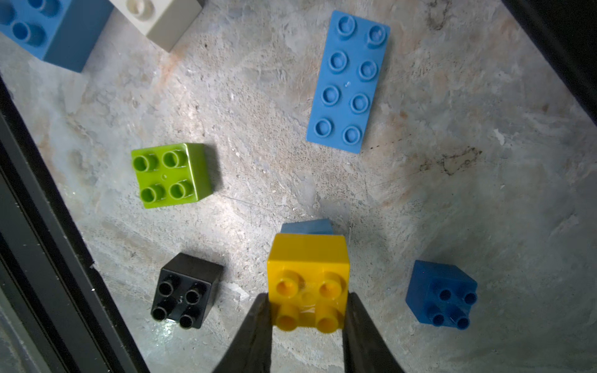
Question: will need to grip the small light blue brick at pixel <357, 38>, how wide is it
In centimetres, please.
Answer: about 3 cm

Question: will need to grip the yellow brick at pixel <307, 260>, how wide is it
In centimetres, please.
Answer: about 3 cm

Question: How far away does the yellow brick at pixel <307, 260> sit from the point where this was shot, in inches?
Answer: about 3 in

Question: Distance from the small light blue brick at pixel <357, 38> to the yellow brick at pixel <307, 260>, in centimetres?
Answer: about 10 cm

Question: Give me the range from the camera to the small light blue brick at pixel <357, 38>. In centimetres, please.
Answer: about 11 cm

